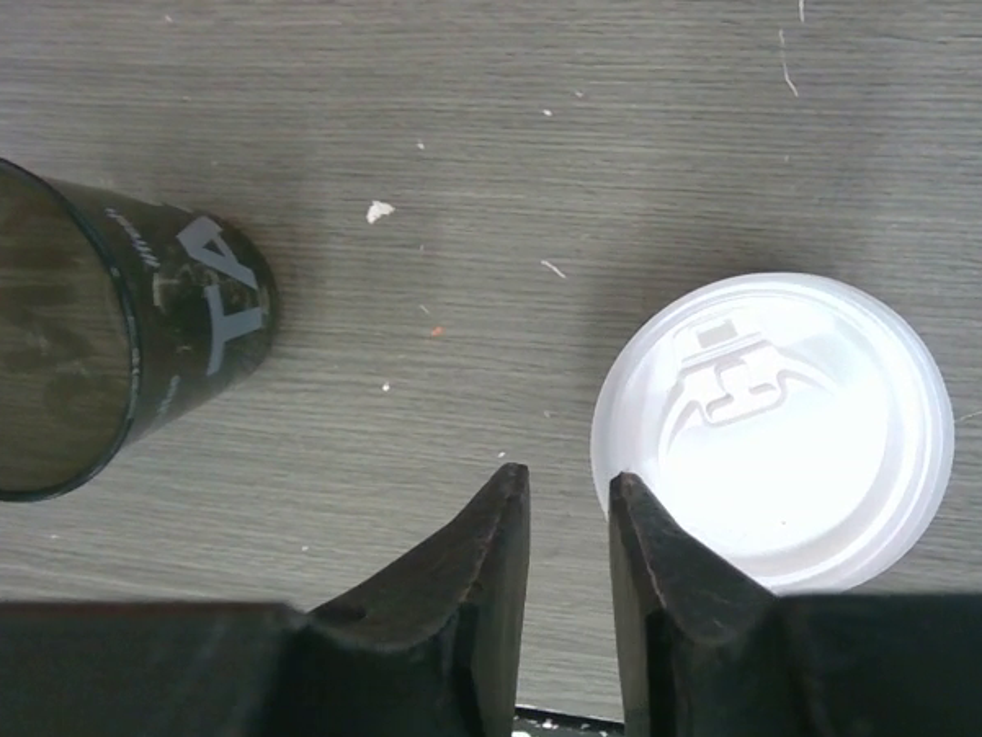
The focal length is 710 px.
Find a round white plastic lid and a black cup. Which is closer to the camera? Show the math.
Round white plastic lid: pixel (775, 417), depth ≈ 19.0 cm
Black cup: pixel (87, 298), depth ≈ 24.4 cm
Comparison: 19.0 < 24.4
Answer: round white plastic lid
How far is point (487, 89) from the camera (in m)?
0.23
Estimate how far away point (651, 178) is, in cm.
23.2
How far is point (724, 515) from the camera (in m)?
0.20
